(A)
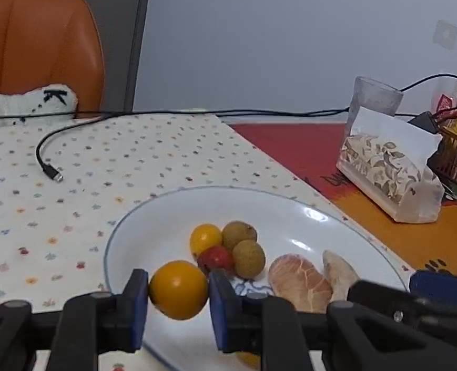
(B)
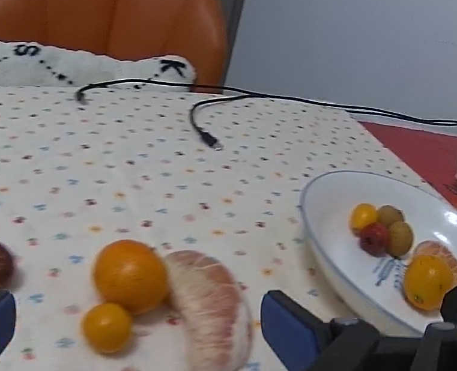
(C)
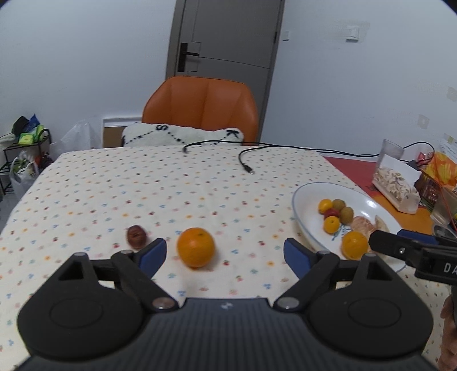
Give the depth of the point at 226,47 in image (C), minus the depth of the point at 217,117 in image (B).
88.3 centimetres

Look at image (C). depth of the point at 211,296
approx. 18.7 centimetres

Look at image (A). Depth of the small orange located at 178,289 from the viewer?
approx. 14.2 centimetres

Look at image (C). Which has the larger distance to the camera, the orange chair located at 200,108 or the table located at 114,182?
the orange chair

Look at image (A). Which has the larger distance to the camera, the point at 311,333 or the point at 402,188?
the point at 402,188

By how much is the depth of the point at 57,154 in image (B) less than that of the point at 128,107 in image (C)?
108.3 centimetres

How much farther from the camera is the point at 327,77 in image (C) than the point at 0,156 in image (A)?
69.5 centimetres

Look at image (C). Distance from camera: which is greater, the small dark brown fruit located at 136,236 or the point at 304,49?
the point at 304,49

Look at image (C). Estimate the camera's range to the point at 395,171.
approx. 42.7 centimetres

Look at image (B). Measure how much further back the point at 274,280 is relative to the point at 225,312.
approx. 6.1 centimetres

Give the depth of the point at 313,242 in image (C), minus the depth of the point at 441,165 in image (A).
-43.4 centimetres

